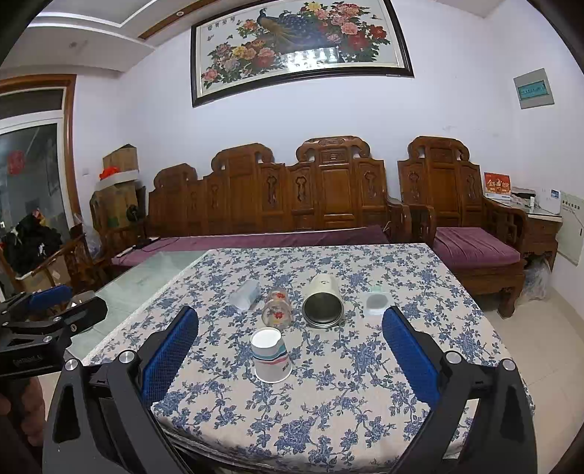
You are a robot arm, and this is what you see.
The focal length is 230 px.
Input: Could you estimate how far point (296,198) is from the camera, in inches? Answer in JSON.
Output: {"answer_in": 63.5}
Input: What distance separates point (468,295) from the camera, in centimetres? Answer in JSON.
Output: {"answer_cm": 47.3}
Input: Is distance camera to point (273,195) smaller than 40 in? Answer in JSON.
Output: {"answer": false}
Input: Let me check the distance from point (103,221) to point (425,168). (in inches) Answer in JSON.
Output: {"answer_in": 106.5}
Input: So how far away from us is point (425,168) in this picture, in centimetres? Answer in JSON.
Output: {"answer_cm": 136.8}
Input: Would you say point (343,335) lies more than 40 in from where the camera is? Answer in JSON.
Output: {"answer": false}
